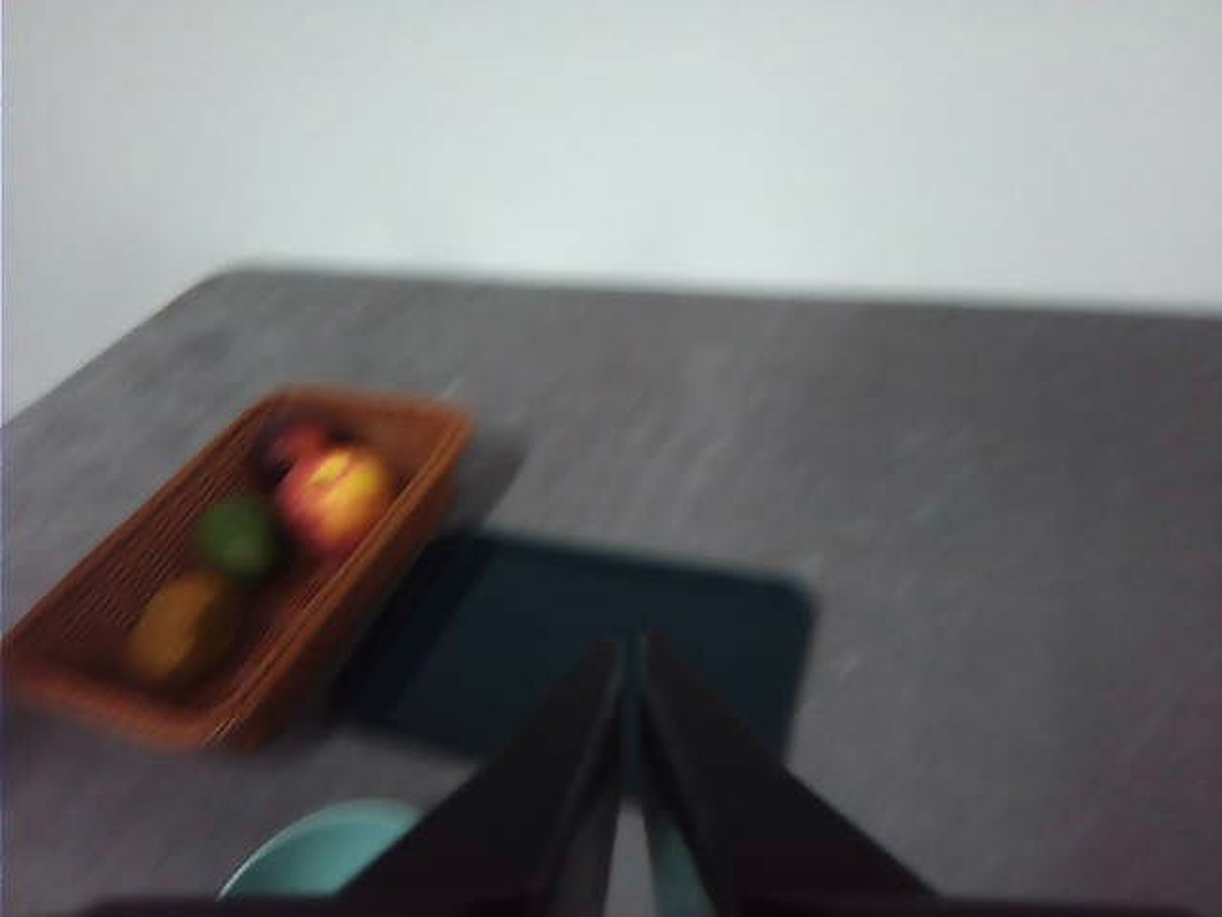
> What's the depth to the green bowl at <325, 849>?
40.0 cm
> The brown basket at <62, 650> — how long is it?
28.1 cm
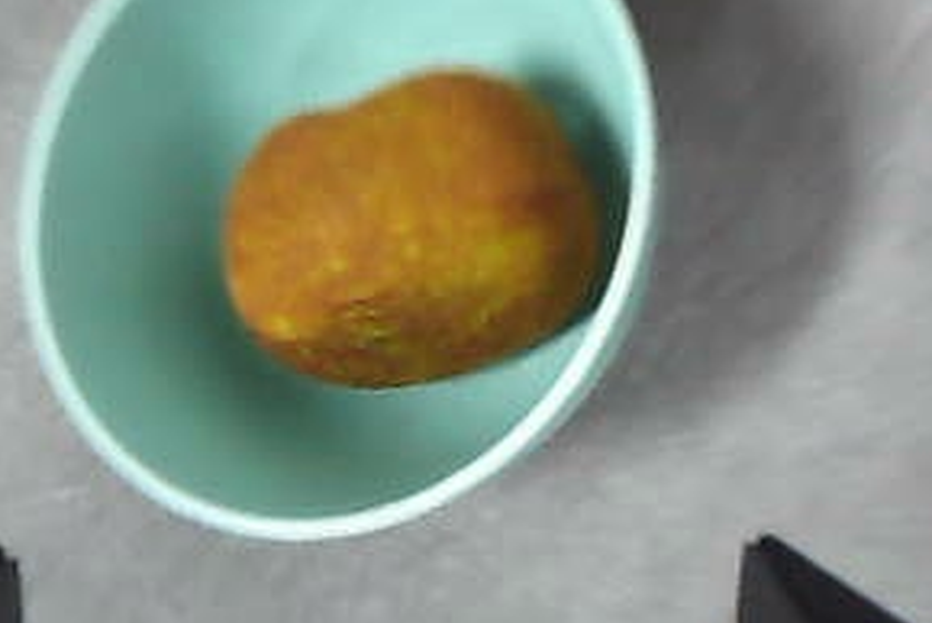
> What's the depth to the brown fruit at <407, 227>?
24.8 cm
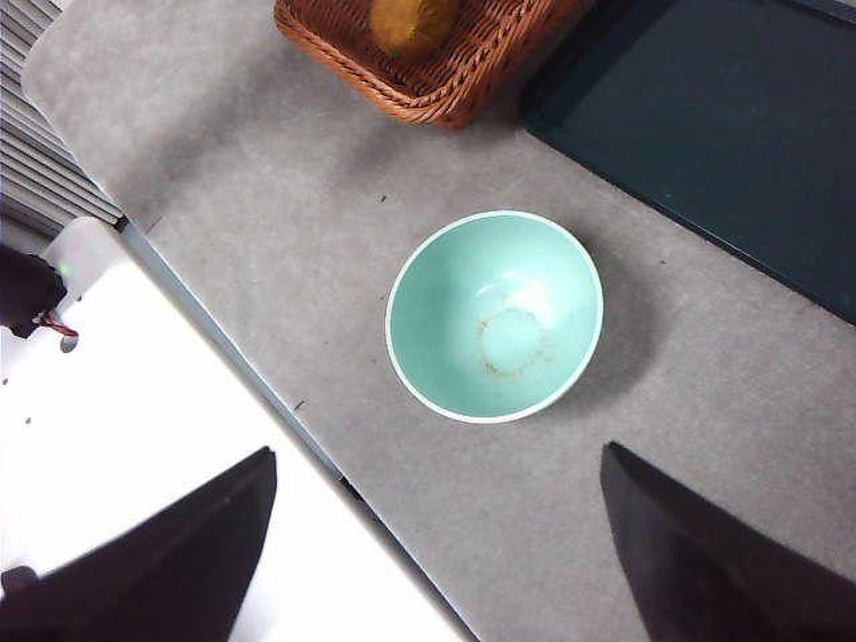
> What's the depth to the brown basket at <442, 90>?
36.7 cm
